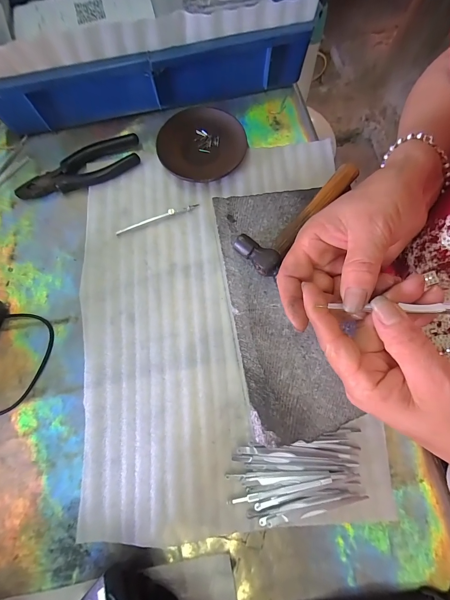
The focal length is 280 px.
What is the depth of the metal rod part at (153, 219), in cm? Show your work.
Edge pixels: (116, 232), (198, 203)
Physical size parallel to the image plane ≈ 11.0 cm
Size in the image = √((198 - 116)² + (232 - 203)²) = 87 px
Depth = focal length × physical size / size in the image = 280 × 11.0 / 87 = 35.4 cm
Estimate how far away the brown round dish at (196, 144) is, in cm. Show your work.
Edge pixels: (156, 144), (248, 144)
Physical size parallel to the image plane ≈ 12.1 cm
Size in the image = 248 - 156 = 92 px
Depth = focal length × physical size / size in the image = 280 × 12.1 / 92 = 36.8 cm
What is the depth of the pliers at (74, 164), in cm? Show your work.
Edge pixels: (15, 190), (138, 144)
Physical size parallel to the image plane ≈ 17.0 cm
Size in the image = √((138 - 15)² + (190 - 144)²) = 131 px
Depth = focal length × physical size / size in the image = 280 × 17.0 / 131 = 36.3 cm
